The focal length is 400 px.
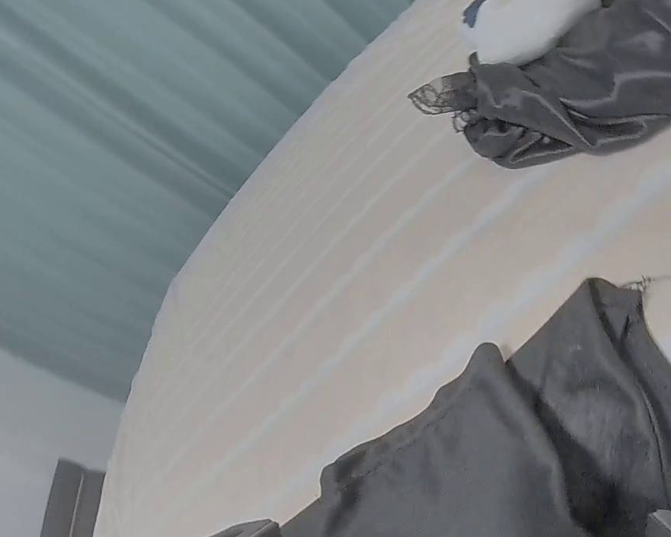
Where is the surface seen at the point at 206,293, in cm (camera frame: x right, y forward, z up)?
(-29.5, 93.8, -5.1)

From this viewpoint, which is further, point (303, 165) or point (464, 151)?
point (303, 165)

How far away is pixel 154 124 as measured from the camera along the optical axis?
5.031 ft

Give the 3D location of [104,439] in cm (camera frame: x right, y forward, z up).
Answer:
(-142.1, 221.6, -94.1)

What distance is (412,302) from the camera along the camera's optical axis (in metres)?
0.277

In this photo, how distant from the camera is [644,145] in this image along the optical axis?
7.07 inches

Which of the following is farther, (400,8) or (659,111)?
(400,8)

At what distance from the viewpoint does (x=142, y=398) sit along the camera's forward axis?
104.8 centimetres

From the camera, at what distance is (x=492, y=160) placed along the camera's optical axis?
0.284 meters

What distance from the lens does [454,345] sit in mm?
222

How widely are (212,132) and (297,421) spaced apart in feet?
4.825

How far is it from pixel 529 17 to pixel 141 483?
0.874 metres

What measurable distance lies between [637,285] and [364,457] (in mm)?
176

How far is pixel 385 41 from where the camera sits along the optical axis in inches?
37.59

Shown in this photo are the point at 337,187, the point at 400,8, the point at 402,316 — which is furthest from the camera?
the point at 400,8

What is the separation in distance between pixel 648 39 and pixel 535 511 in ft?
0.799

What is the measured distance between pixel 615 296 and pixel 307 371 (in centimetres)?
26.5

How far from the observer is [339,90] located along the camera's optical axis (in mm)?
1010

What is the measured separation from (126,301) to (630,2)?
2215 mm

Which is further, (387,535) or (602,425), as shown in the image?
(387,535)

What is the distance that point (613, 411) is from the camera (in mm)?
123

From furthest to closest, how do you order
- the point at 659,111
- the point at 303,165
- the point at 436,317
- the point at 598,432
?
the point at 303,165, the point at 436,317, the point at 659,111, the point at 598,432

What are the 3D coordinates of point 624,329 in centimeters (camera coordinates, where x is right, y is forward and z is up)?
(11.8, 13.6, -2.3)
